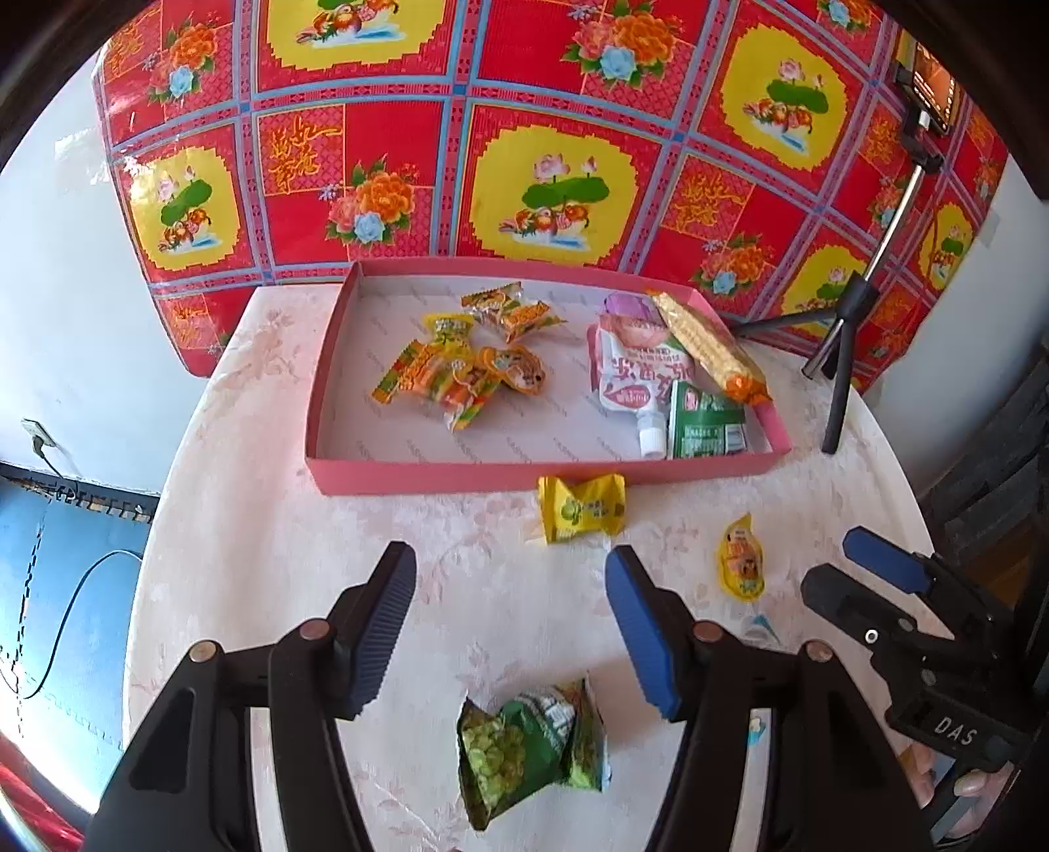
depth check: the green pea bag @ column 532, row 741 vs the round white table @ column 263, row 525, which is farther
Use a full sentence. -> Of the green pea bag @ column 532, row 741 and the round white table @ column 263, row 525, the more distant from the viewpoint is the round white table.
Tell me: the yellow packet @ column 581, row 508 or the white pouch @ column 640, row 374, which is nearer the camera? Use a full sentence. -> The yellow packet @ column 581, row 508 and the white pouch @ column 640, row 374 differ in depth, and the closer of them is the yellow packet.
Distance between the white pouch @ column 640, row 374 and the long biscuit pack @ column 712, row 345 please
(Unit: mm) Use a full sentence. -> The distance from the white pouch @ column 640, row 374 to the long biscuit pack @ column 712, row 345 is 49mm.
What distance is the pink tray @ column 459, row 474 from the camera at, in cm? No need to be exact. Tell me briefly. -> The pink tray @ column 459, row 474 sits 17cm from the camera.
